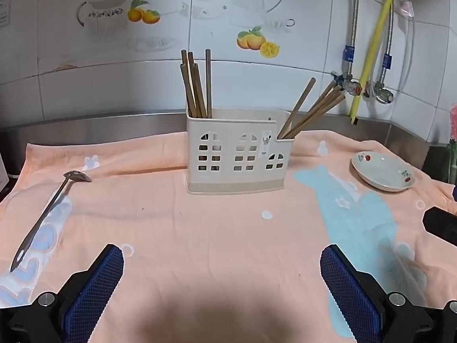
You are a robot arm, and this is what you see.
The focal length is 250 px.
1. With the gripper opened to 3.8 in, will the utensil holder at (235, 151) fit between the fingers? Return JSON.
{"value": false}
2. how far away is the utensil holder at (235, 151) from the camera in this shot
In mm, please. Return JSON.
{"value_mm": 412}
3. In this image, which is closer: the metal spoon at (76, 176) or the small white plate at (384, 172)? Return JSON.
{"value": "metal spoon"}
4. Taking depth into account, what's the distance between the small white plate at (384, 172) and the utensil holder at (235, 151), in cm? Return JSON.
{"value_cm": 44.0}
